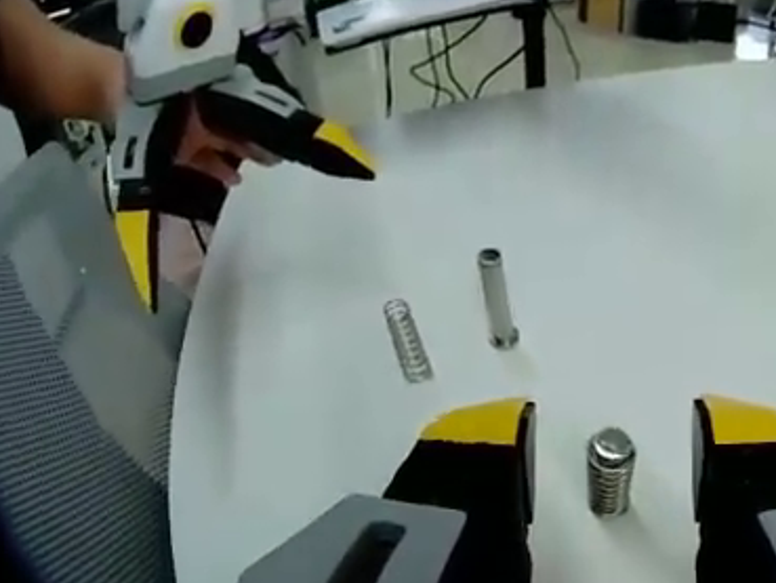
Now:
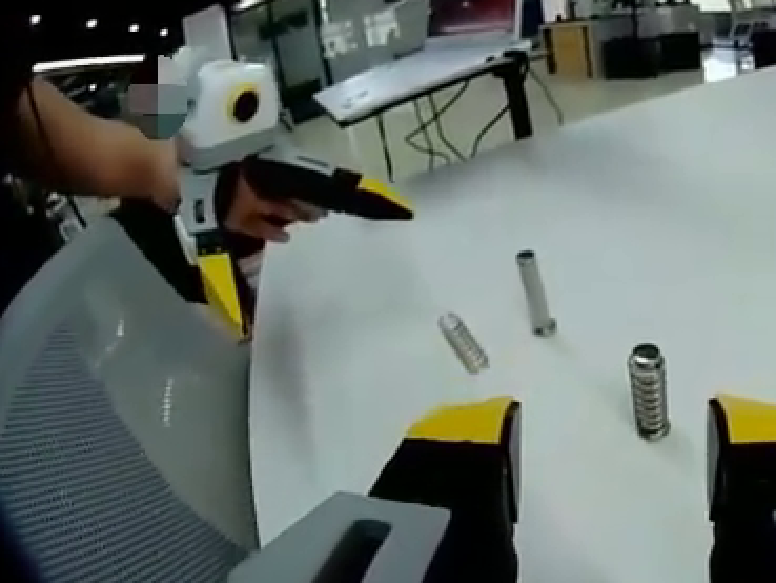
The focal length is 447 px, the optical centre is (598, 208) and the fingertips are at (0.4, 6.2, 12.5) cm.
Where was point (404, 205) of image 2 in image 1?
[365, 162]
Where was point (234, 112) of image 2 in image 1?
[182, 36]
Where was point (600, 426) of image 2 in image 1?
[547, 489]
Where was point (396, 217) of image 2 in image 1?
[355, 176]
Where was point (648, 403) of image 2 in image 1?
[608, 493]
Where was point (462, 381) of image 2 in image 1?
[397, 391]
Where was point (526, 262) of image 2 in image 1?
[490, 263]
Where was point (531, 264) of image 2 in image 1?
[495, 266]
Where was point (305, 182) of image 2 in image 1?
[261, 121]
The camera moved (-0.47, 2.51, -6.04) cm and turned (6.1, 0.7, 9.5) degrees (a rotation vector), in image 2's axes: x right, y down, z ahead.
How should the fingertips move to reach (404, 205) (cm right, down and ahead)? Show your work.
In image 1: (365, 162)
Lens distortion: too large to triangulate
Estimated depth ≈ 30.4 cm
Right of the camera ≈ -14.1 cm
Down from the camera ≈ -0.2 cm
Offset = (right, down, depth) - fingertips = (-14.1, -0.2, 30.4) - (0.4, 6.2, 12.5) = (-14.5, -6.4, 17.9) cm
Between the fingers? no
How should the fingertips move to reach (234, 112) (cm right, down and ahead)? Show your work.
In image 1: (182, 36)
Lens distortion: too large to triangulate
Estimated depth ≈ 18.6 cm
Right of the camera ≈ -20.6 cm
Down from the camera ≈ -5.4 cm
Offset = (right, down, depth) - fingertips = (-20.6, -5.4, 18.6) - (0.4, 6.2, 12.5) = (-21.0, -11.6, 6.1) cm
Between the fingers? no
